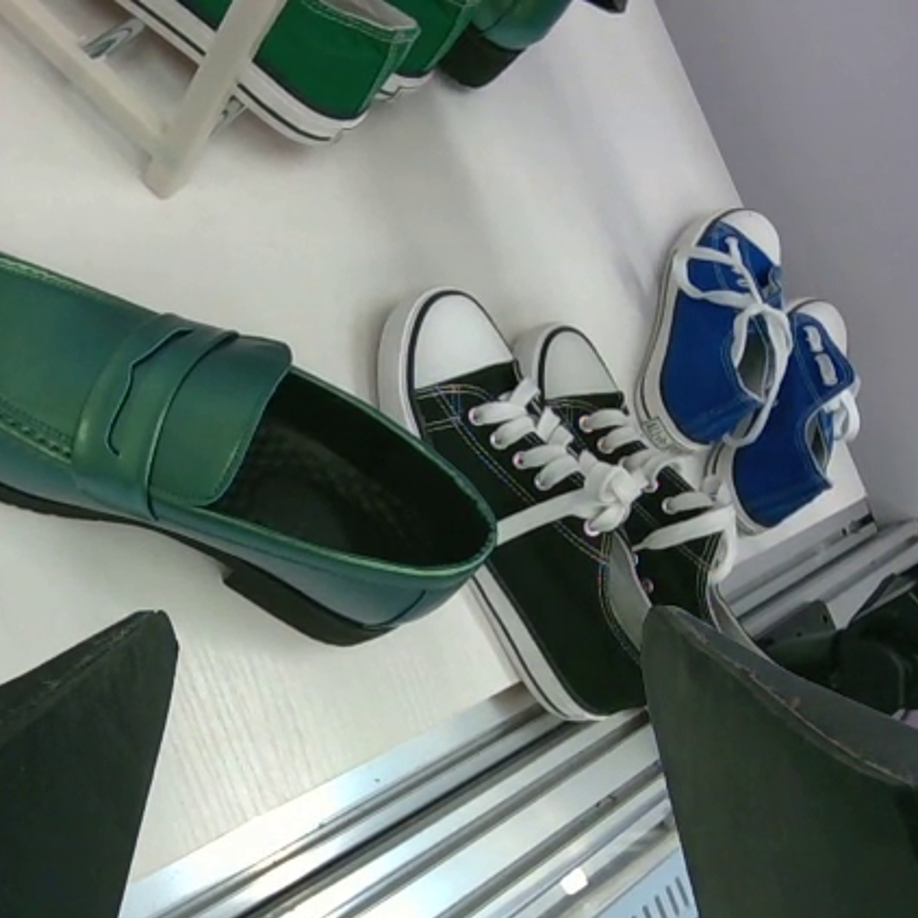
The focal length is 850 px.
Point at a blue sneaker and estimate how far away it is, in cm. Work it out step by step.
Location: (719, 348)
Endpoints: (658, 319), (789, 348)
Size in the image = √((789 − 658)² + (348 − 319)²) = 134 px
Physical size ≈ 9.1 cm
Depth = focal length × physical size ÷ size in the image = 850 × 9.1 ÷ 134 = 57.7 cm
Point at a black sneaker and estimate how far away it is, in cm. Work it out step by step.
Location: (454, 389)
Endpoints: (430, 294), (641, 705)
Size in the image = √((641 − 430)² + (705 − 294)²) = 462 px
Physical size ≈ 24.4 cm
Depth = focal length × physical size ÷ size in the image = 850 × 24.4 ÷ 462 = 44.9 cm
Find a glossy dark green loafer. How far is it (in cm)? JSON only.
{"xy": [72, 402], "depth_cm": 30.9}
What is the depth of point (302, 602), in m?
0.377
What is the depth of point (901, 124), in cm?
69.3
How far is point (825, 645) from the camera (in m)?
0.527
